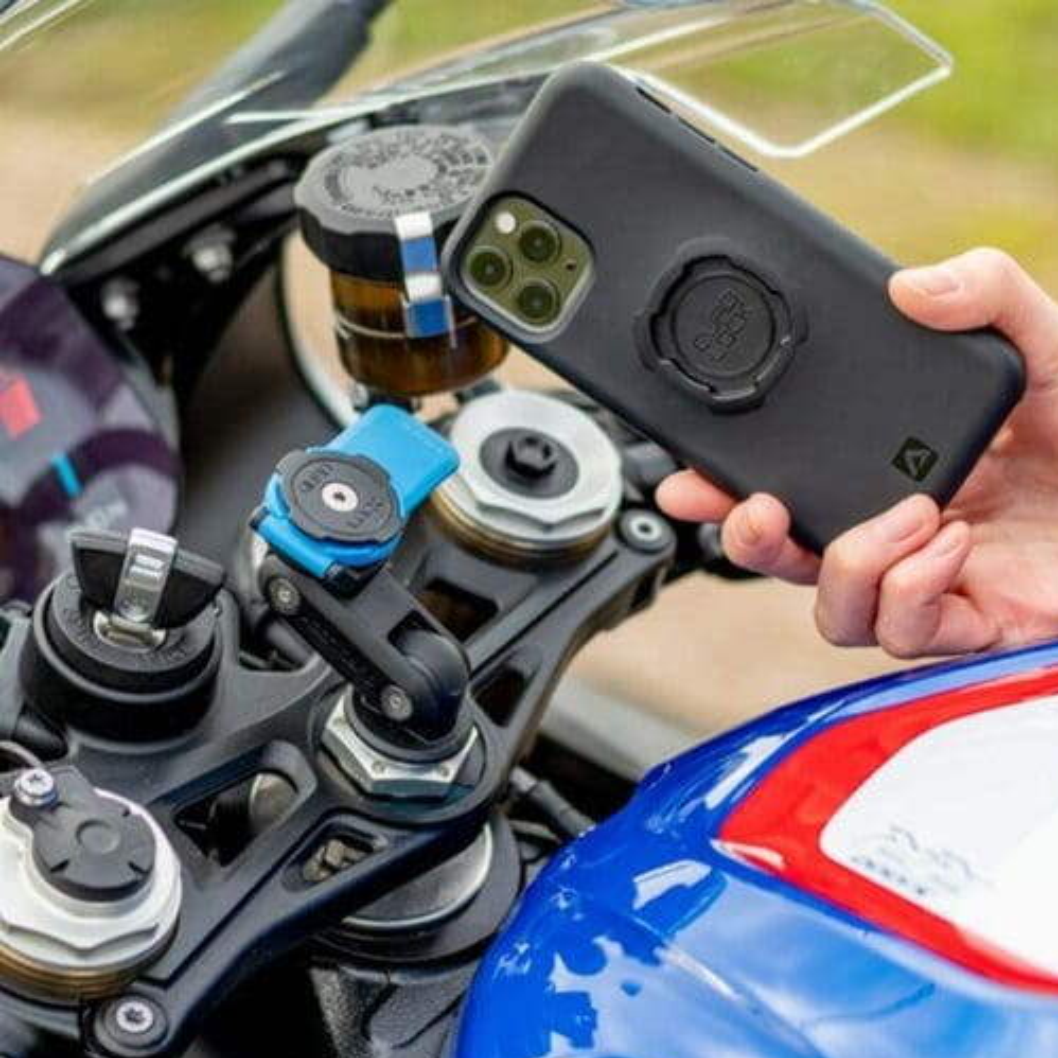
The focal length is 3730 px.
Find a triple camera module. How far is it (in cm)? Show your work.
Location: (526, 263)
Edges: (492, 206), (562, 314)
Size in pixels = √((562 − 492)² + (314 − 206)²) = 129 px
True size ≈ 3.4 cm
Depth = focal length × true size ÷ size in pixels = 3730 × 3.4 ÷ 129 = 98.3 cm
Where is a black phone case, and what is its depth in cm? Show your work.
Location: (738, 314)
Edges: (509, 140), (959, 484)
Size in pixels = √((959 − 509)² + (484 − 140)²) = 566 px
True size ≈ 14.9 cm
Depth = focal length × true size ÷ size in pixels = 3730 × 14.9 ÷ 566 = 98.2 cm
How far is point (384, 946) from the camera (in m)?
0.945
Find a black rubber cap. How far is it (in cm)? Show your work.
Location: (386, 194)
Edges: (304, 238), (484, 140)
Size in pixels = √((484 − 304)² + (238 − 140)²) = 205 px
True size ≈ 5.5 cm
Depth = focal length × true size ÷ size in pixels = 3730 × 5.5 ÷ 205 = 100.1 cm
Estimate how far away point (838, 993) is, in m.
0.821
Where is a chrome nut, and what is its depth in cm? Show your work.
Location: (386, 766)
Edges: (323, 741), (454, 783)
Size in pixels = √((454 − 323)² + (783 − 741)²) = 138 px
True size ≈ 3.4 cm
Depth = focal length × true size ÷ size in pixels = 3730 × 3.4 ÷ 138 = 91.9 cm
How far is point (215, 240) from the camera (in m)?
1.131
